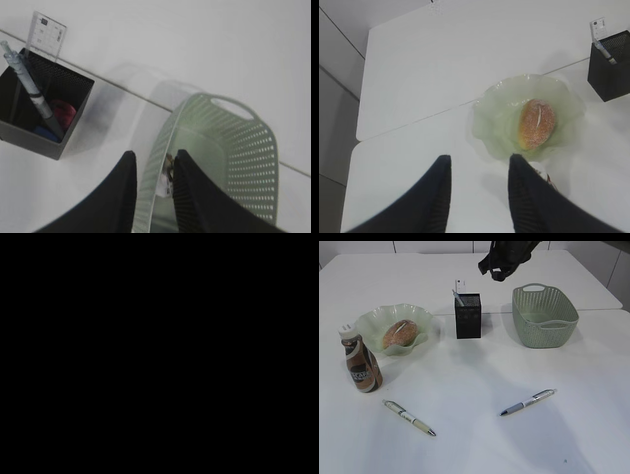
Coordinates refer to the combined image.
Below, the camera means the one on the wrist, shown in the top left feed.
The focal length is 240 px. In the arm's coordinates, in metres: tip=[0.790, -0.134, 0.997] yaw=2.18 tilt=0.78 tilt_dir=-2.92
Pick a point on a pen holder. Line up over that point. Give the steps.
Pen holder: pixel (13, 128)
Where the gripper would land: (93, 170)
Gap right in the picture ≈ -0.083 m
Gap up in the picture ≈ 0.032 m
Picture right, in the arm's axes = (cos(yaw), sin(yaw)) = (cos(2.18), sin(2.18)) = (-0.572, 0.820)
Picture up, in the arm's axes = (-sin(yaw), cos(yaw)) = (-0.820, -0.572)
Move = gap right * picture right + gap up * picture up = -0.083 * (-0.572, 0.820) + 0.032 * (-0.820, -0.572) = (0.021, -0.086) m
Target = tip + move = (0.790, -0.134) + (0.021, -0.086) = (0.811, -0.220) m
Distance to move = sqrt(0.021^2 + (-0.086)^2) = 0.089 m
Already lined up (within 0.02 m)? 0.089 >= 0.02, so no
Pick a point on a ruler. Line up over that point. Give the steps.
Ruler: pixel (46, 36)
Where the gripper would land: (93, 170)
Gap right in the picture ≈ -0.064 m
Gap up in the picture ≈ 0.113 m
Picture right, in the arm's axes = (cos(yaw), sin(yaw)) = (cos(2.18), sin(2.18)) = (-0.572, 0.820)
Picture up, in the arm's axes = (-sin(yaw), cos(yaw)) = (-0.820, -0.572)
Move = gap right * picture right + gap up * picture up = -0.064 * (-0.572, 0.820) + 0.113 * (-0.820, -0.572) = (-0.056, -0.117) m
Target = tip + move = (0.790, -0.134) + (-0.056, -0.117) = (0.734, -0.251) m
Distance to move = sqrt((-0.056)^2 + (-0.117)^2) = 0.130 m
Already lined up (within 0.02 m)? 0.130 >= 0.02, so no
